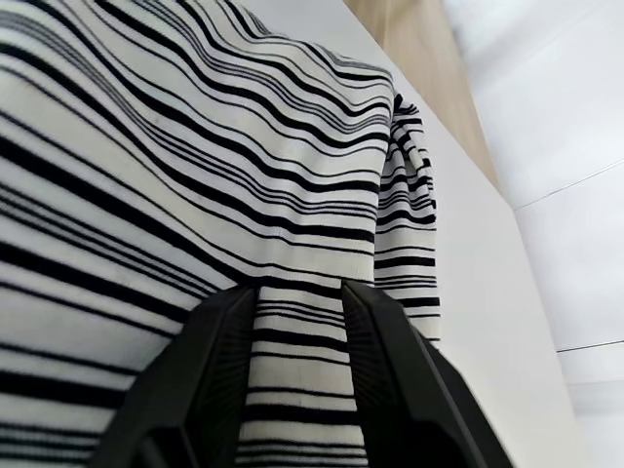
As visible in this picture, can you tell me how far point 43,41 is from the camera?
6.9 centimetres

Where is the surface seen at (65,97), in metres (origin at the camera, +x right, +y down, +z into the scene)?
(-0.058, -0.038, 0.069)

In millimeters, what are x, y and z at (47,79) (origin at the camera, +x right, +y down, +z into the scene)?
(-61, -41, 68)

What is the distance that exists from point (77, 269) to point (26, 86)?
0.042 meters

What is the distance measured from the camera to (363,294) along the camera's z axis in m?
0.085

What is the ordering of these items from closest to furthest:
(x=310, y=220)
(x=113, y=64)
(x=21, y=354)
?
1. (x=21, y=354)
2. (x=113, y=64)
3. (x=310, y=220)

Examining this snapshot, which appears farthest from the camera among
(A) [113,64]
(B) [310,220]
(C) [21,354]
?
(B) [310,220]

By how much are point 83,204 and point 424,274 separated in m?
0.132

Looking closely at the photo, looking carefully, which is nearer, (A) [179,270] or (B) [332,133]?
(A) [179,270]

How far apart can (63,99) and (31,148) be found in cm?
1.5

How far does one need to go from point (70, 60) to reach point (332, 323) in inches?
4.11

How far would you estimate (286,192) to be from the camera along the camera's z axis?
11.8cm

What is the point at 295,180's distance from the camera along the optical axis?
0.122 metres

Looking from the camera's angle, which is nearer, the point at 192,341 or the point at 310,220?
the point at 192,341

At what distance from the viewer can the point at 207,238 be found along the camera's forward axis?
0.312 ft

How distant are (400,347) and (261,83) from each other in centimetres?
12.5

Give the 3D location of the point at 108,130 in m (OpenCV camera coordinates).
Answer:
(-0.051, -0.032, 0.075)

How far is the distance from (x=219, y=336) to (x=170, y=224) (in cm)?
3.6

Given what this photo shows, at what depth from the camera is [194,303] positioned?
86mm

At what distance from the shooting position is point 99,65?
8.1cm

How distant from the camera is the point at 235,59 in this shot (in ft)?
0.426

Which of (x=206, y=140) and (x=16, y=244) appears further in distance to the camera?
(x=206, y=140)

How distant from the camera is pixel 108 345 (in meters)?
0.071
